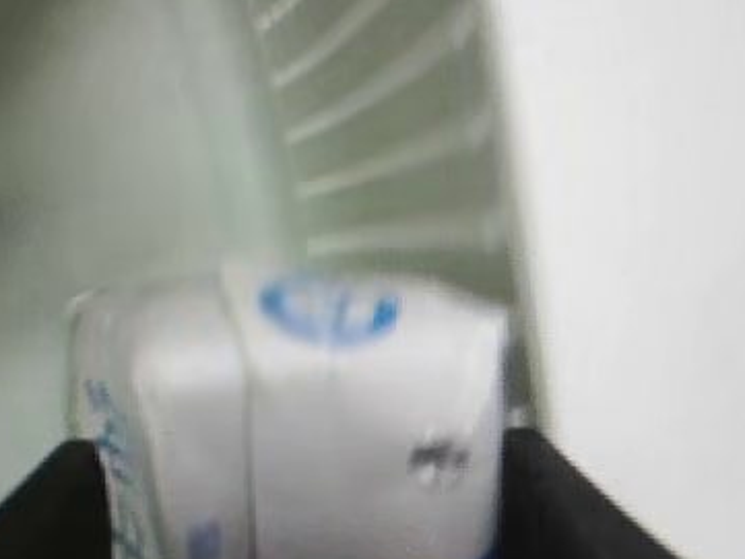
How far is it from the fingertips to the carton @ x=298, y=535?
2.2 cm.
